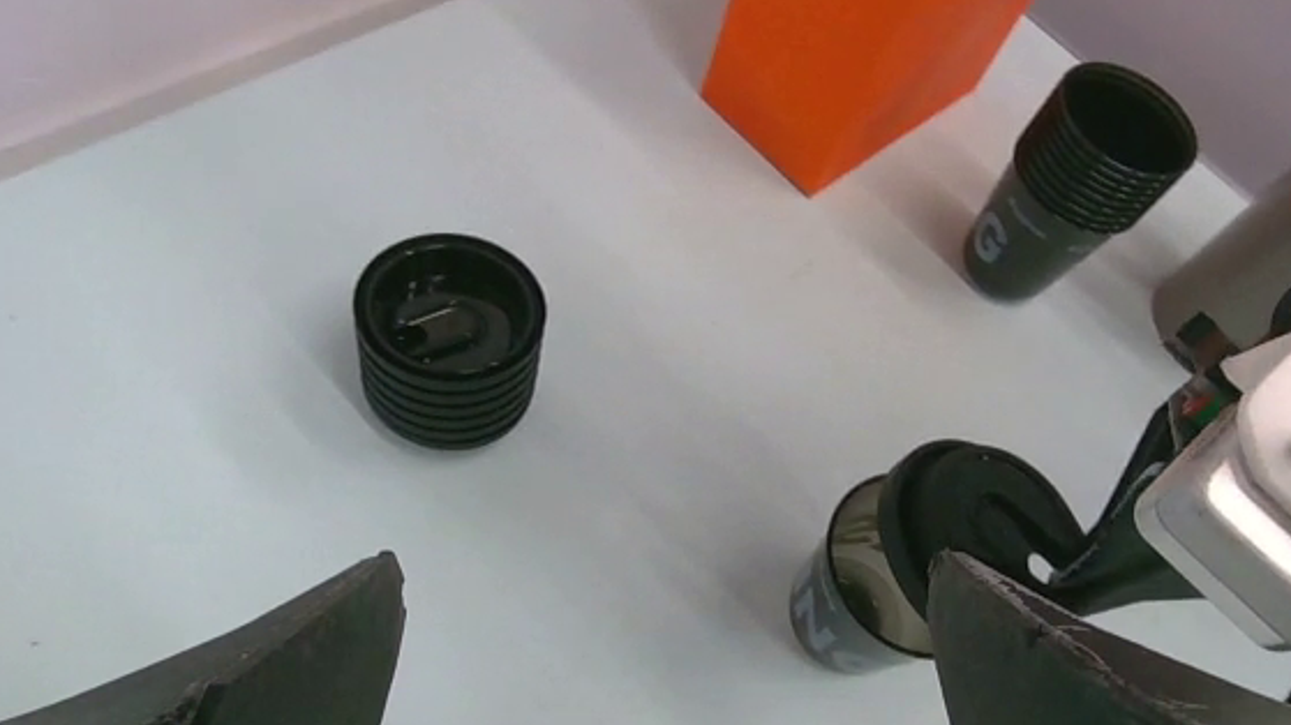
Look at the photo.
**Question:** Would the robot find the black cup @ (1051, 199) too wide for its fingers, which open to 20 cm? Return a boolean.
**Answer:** False

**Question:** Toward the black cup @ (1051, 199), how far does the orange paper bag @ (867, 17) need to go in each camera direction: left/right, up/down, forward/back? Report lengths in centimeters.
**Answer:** 11.2 cm to the right, then 9.9 cm down, then 1.6 cm forward

